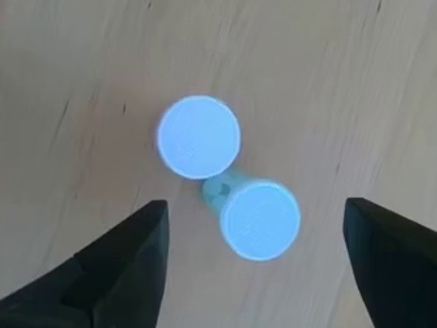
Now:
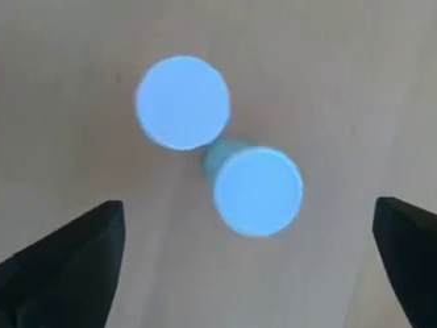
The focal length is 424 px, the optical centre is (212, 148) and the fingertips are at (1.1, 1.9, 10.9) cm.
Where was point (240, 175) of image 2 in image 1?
[247, 206]
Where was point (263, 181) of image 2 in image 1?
[267, 212]
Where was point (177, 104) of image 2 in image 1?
[194, 139]
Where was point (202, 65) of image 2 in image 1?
[218, 104]
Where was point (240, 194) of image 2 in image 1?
[245, 222]
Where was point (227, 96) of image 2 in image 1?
[238, 134]
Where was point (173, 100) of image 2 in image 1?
[191, 135]
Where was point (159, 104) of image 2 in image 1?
[179, 138]
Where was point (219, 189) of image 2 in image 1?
[226, 217]
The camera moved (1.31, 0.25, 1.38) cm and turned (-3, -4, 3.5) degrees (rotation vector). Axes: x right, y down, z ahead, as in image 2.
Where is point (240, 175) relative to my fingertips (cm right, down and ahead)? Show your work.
Match in image 1: (247, 206)
Lens distortion: small
With the camera's turn undone = (247, 206) rotated by (3, 4, -3.5) degrees = (280, 181)
Parallax in x = 280 - 240 = 40 px
Pixels from centre = 280 - 212 = 68 px
Depth = (focal length * move right - pixels from centre * move ahead) / parallax = (424 * 1.31 - 68 * 1.38) / 40 = (555.44 - 93.84) / 40 = 461.6 / 40 = 11.5 cm
Right of the camera = (x - centre x) * depth / focal length = (240 - 212) * 11.5 / 424 = 0.8 cm
Down from the camera = (y - centre y) * depth / focal length = (175 - 148) * 11.5 / 424 = 0.7 cm
From the fingertips = (right, down, depth) - fingertips = (0.8, 0.7, 11.5) - (1.1, 1.9, 10.9) = (-0.3, -1.2, 0.6) cm
Between the fingers? maybe
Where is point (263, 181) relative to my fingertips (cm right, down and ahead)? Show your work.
Match in image 1: (267, 212)
Lens distortion: small
With the camera's turn undone = (267, 212) rotated by (3, 4, -3.5) degrees = (300, 186)
Parallax in x = 300 - 263 = 37 px
Pixels from centre = 300 - 212 = 88 px
Depth = (focal length * move right - pixels from centre * move ahead) / parallax = (424 * 1.31 - 88 * 1.38) / 37 = (555.44 - 121.44) / 37 = 434 / 37 = 11.7 cm
Right of the camera = (x - centre x) * depth / focal length = (263 - 212) * 11.7 / 424 = 1.4 cm
Down from the camera = (y - centre y) * depth / focal length = (181 - 148) * 11.7 / 424 = 0.9 cm
From the fingertips = (right, down, depth) - fingertips = (1.4, 0.9, 11.7) - (1.1, 1.9, 10.9) = (0.3, -1.0, 0.8) cm
Between the fingers? maybe
